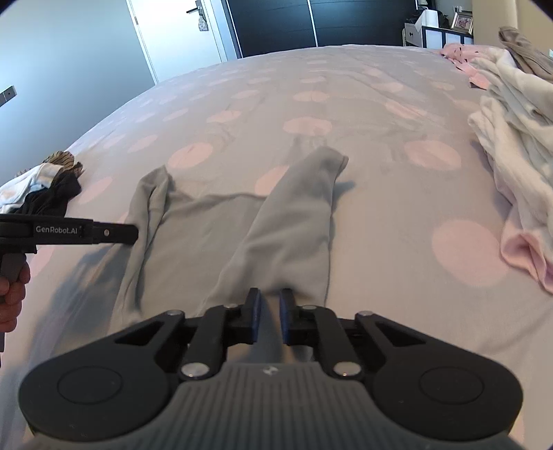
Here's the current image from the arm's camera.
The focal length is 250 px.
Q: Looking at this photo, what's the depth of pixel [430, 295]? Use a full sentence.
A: The depth at pixel [430, 295] is 5.8 in.
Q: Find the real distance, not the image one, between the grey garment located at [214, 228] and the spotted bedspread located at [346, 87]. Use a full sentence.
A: A string stretched from the grey garment located at [214, 228] to the spotted bedspread located at [346, 87] would measure 17.3 in.
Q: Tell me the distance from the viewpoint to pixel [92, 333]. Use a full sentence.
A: Pixel [92, 333] appears at a camera distance of 6.8 in.
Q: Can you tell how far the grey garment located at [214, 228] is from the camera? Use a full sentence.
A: Along the camera's viewing axis, the grey garment located at [214, 228] is 9.3 in out.
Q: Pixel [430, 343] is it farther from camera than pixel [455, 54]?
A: no
